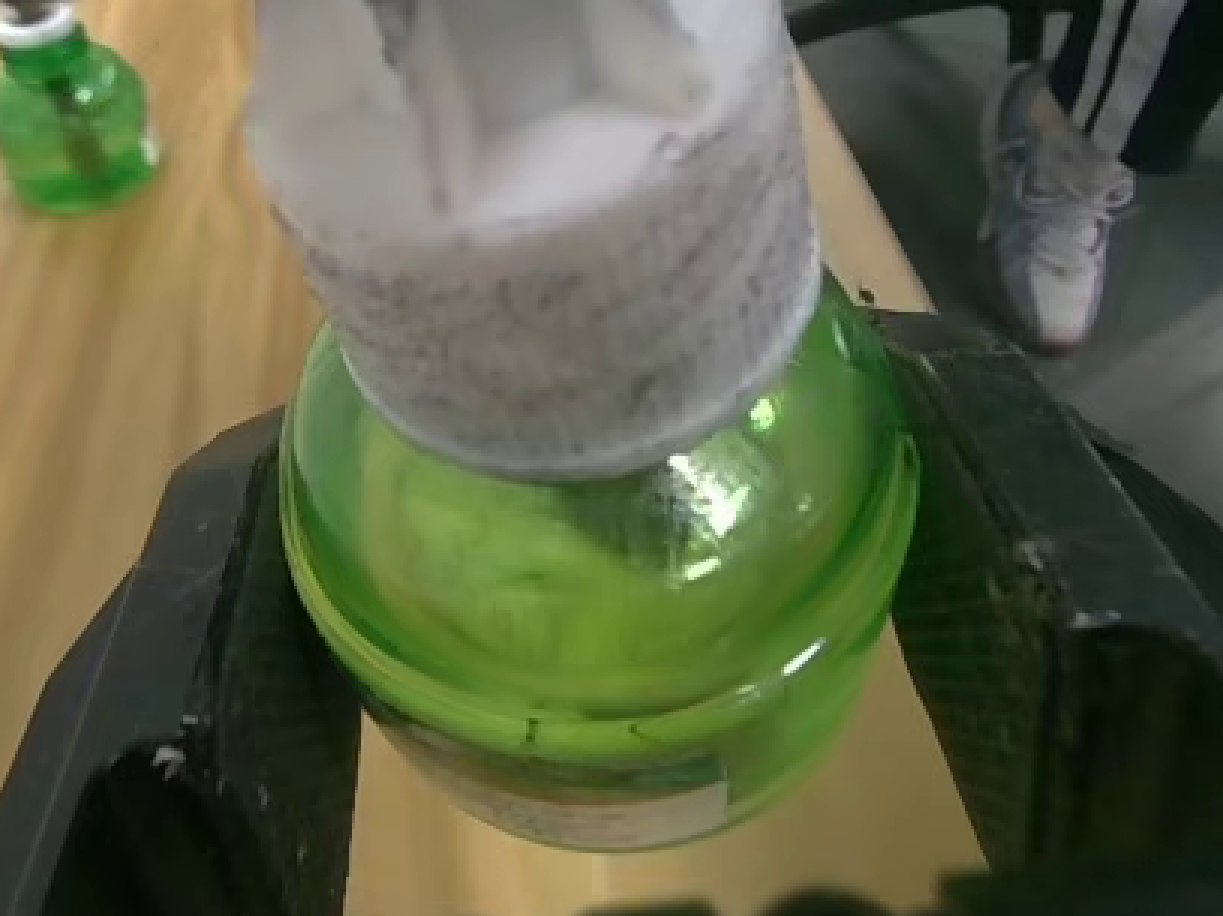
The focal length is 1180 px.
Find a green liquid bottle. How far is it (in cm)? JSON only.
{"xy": [590, 563], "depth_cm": 6.7}
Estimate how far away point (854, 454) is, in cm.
7.2
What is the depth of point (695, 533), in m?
0.07
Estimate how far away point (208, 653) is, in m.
0.07
